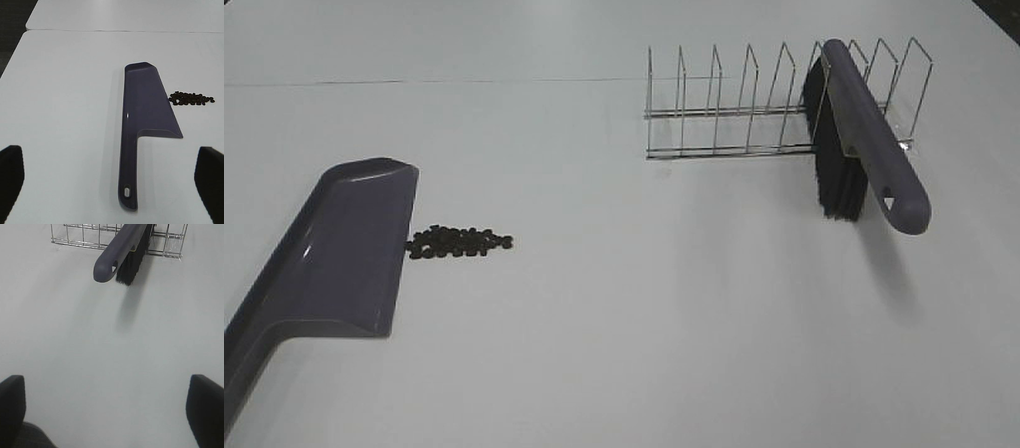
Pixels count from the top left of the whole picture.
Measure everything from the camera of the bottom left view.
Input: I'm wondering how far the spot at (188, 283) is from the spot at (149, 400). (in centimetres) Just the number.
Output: 26.9
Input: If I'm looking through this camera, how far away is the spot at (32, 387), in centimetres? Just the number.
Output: 36.3
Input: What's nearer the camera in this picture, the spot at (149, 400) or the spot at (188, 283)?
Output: spot at (149, 400)
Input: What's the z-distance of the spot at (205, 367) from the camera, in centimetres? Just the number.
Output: 39.5
